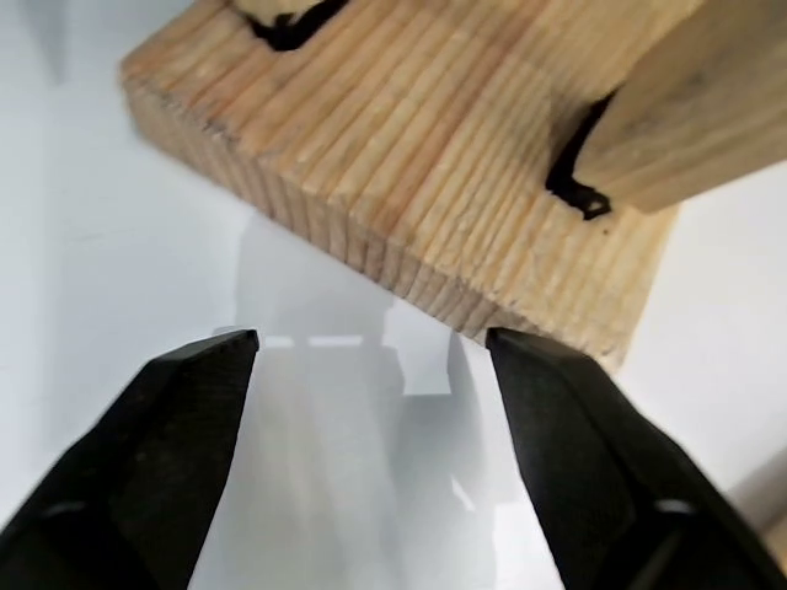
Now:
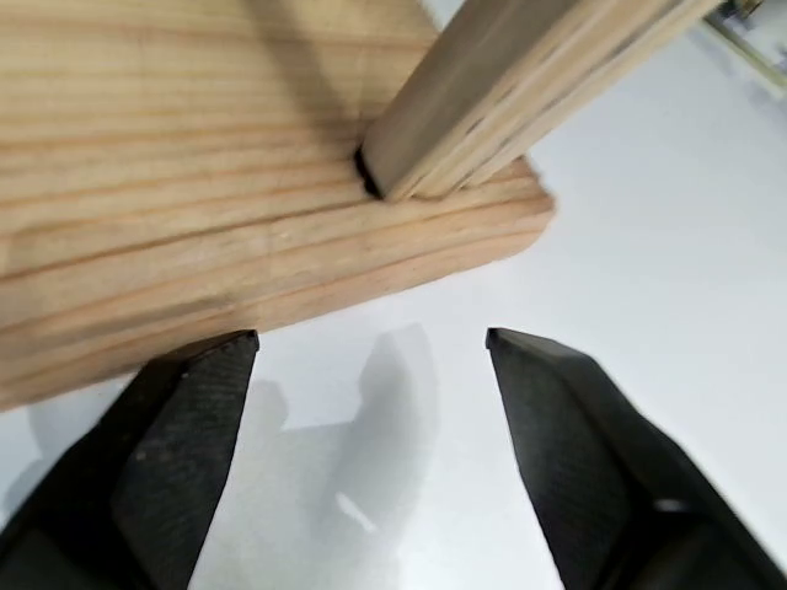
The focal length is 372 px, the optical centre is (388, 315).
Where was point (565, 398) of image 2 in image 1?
on the gripper
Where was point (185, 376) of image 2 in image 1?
on the gripper
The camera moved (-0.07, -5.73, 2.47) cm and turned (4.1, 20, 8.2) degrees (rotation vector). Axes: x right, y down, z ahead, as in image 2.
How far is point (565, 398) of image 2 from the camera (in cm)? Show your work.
Match in image 1: it moves with the camera, so can't triangulate
Depth ≈ 6.5 cm
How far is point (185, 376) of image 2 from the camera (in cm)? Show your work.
Match in image 1: it moves with the camera, so can't triangulate
Depth ≈ 7.1 cm
